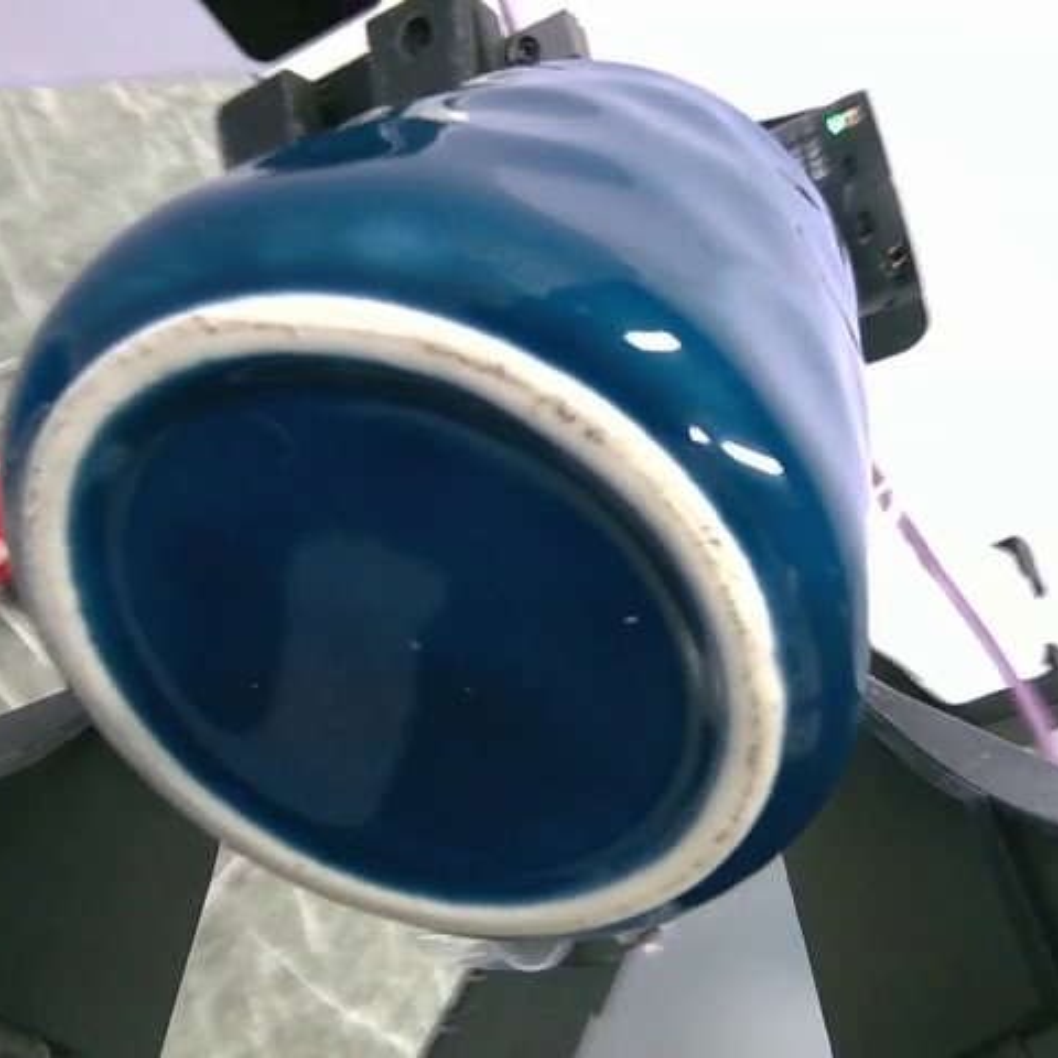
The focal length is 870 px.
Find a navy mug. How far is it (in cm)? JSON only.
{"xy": [435, 468], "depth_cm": 6.8}
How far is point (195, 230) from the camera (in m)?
0.065
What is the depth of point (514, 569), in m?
0.071
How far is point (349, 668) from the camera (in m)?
0.080
